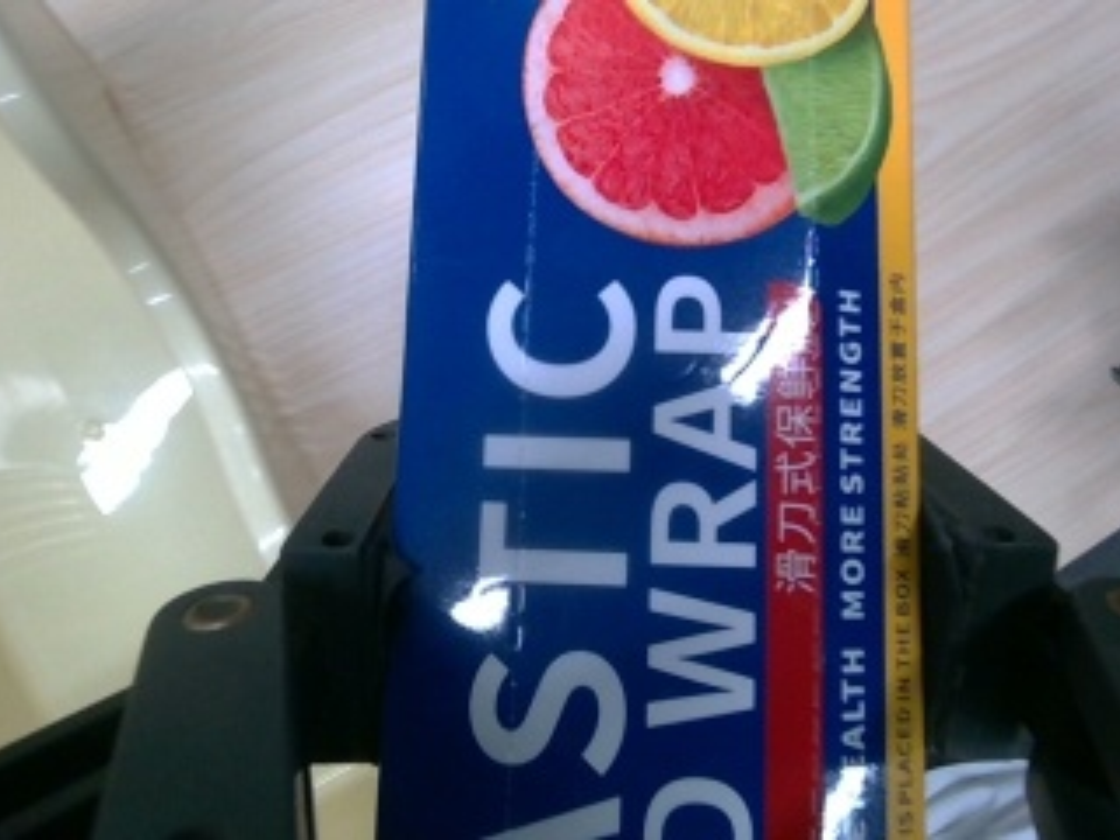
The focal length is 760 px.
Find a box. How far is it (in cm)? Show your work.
Pixel: (642, 435)
Opposite edges: (404, 420), (915, 420)
Span in the image = 915 - 404 = 511 px
Real span ≈ 5.3 cm
Depth = focal length * real span / span in the image = 760 * 5.3 / 511 = 7.9 cm
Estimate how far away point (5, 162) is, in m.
0.308
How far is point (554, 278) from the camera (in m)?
0.079
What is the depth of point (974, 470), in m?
0.394
